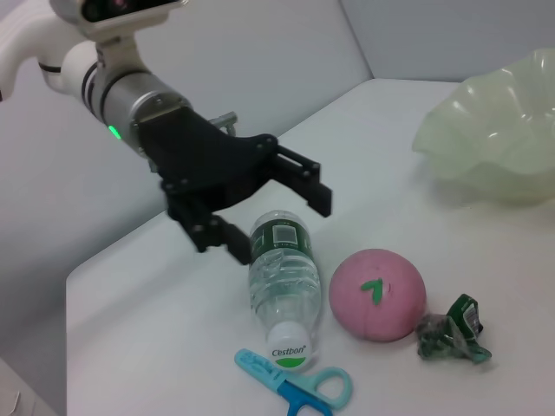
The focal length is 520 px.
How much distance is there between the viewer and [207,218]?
1.069 feet

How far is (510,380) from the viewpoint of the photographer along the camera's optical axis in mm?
310

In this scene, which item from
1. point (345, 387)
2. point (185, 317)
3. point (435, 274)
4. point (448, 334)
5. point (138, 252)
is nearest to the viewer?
point (448, 334)

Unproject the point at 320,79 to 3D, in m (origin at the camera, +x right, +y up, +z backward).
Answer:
(0.063, 0.222, -0.896)

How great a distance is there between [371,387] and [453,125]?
0.29 m

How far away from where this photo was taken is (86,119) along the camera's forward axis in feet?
2.58

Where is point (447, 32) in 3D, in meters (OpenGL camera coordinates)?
(0.212, 0.228, -0.681)

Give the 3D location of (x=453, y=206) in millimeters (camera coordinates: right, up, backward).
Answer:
(156, 2, -482)

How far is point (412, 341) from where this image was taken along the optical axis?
369 millimetres

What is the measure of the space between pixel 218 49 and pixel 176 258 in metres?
0.36

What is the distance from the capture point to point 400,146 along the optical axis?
63.7cm

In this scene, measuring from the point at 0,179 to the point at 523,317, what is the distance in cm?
69.9

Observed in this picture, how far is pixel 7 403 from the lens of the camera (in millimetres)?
798

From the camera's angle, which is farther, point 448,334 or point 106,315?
point 106,315

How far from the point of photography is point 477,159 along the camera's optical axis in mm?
503

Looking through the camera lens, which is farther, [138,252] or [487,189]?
[138,252]

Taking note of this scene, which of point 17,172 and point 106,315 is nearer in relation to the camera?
point 106,315

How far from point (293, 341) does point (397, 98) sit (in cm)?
51.2

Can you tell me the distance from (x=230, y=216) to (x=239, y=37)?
311 millimetres

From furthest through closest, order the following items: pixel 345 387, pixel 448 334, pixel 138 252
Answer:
pixel 138 252, pixel 345 387, pixel 448 334

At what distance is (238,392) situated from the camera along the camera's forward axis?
0.41 meters

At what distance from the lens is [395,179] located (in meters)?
0.57

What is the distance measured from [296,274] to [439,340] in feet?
0.42
